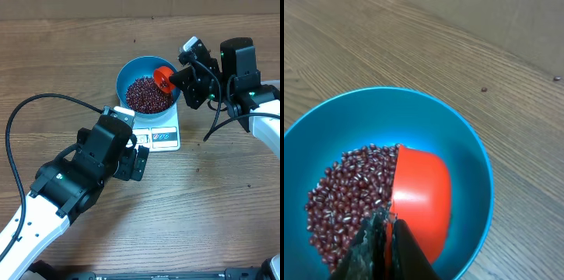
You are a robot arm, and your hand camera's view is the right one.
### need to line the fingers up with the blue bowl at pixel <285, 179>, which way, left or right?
Left.

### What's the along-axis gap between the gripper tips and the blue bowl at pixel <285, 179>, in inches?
About 4.0 in.

